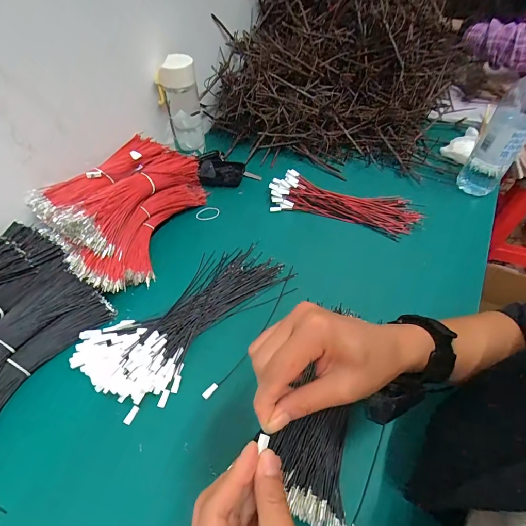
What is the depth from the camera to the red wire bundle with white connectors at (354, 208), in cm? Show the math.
Opposite edges: (268, 185), (422, 218)
True size across the line of sight ≈ 27.9 cm
Apparent size = √((422 − 268)² + (218 − 185)²) = 157 px
Focal length ≈ 340 px
Depth = focal length × true size / apparent size = 340 × 27.9 / 157 = 60.4 cm
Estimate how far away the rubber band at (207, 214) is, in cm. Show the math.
Opposite edges: (195, 215), (220, 212)
True size across the line of sight ≈ 4.3 cm
Apparent size = √((220 − 195)² + (215 − 212)²) = 25 px
Depth = focal length × true size / apparent size = 340 × 4.3 / 25 = 58.5 cm
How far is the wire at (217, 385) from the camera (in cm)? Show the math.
Opposite edges: (295, 274), (206, 399)
True size across the line of sight ≈ 20.5 cm
Apparent size = √((295 − 206)² + (399 − 274)²) = 153 px
Depth = focal length × true size / apparent size = 340 × 20.5 / 153 = 45.6 cm
